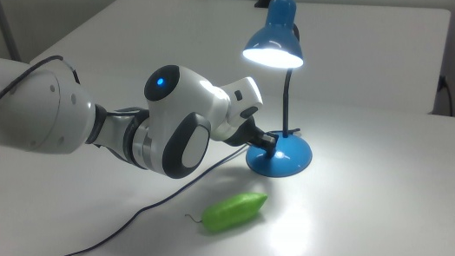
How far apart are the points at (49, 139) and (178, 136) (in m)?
0.230
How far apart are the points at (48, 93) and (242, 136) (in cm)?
41.5
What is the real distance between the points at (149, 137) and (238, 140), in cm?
19.4
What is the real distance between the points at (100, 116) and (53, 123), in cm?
19.2
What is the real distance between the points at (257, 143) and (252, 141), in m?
0.021
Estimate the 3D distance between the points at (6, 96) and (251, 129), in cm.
48.1
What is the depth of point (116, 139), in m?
0.886
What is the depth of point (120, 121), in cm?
88.7
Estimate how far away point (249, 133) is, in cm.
97.0
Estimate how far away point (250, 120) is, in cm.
97.0
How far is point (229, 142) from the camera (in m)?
0.975
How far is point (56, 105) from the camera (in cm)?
65.5
